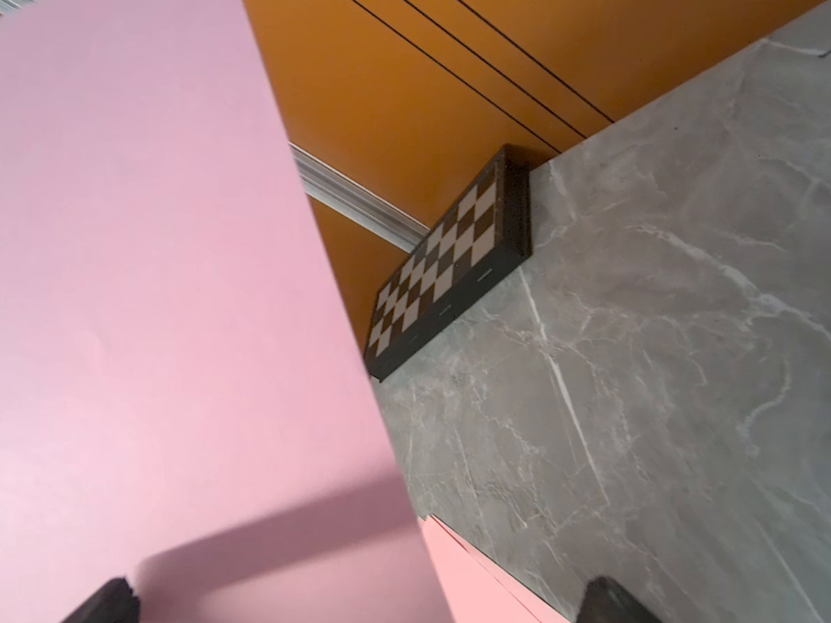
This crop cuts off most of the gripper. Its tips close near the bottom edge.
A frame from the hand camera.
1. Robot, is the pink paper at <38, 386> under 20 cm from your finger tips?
yep
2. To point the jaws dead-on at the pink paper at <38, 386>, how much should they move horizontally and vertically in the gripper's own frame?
left: 6.3 cm, up: 4.0 cm
